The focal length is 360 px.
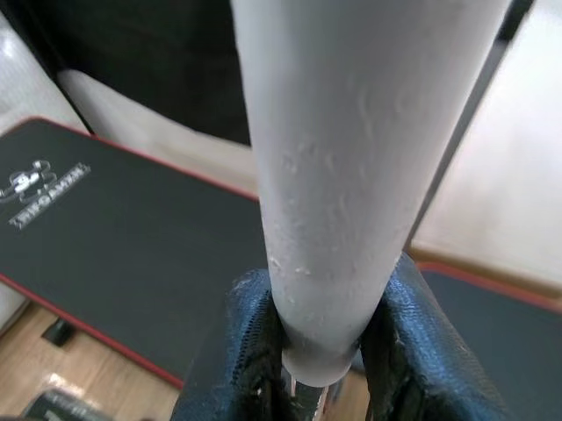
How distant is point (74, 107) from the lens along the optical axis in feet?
2.908

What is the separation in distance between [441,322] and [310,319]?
0.024m

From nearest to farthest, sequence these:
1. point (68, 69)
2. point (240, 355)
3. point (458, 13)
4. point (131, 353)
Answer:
point (458, 13) → point (240, 355) → point (131, 353) → point (68, 69)

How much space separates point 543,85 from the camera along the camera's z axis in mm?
521

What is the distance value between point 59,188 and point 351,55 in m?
0.575

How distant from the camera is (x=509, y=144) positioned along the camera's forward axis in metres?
0.617

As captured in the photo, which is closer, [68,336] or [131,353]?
[131,353]

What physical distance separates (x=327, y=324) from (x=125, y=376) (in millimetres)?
791

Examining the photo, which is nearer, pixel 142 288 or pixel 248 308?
pixel 248 308

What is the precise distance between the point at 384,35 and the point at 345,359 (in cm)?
7.1

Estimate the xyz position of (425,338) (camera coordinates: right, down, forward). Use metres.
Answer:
(0.025, 0.023, 0.061)

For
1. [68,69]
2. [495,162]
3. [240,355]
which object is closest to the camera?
[240,355]

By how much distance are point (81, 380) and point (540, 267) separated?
1041 mm

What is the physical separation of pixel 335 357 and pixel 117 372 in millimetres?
786

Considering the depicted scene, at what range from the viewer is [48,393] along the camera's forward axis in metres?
0.680

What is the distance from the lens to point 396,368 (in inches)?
2.48

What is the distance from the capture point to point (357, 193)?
0.052 m

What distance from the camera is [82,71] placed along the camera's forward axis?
0.869 meters

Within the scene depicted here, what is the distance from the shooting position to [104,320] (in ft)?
1.303

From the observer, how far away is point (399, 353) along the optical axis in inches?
2.47

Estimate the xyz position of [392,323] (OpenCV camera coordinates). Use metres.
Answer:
(0.021, 0.022, 0.066)

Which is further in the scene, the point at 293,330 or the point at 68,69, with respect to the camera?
the point at 68,69

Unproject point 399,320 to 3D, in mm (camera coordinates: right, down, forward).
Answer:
(22, 21, 65)
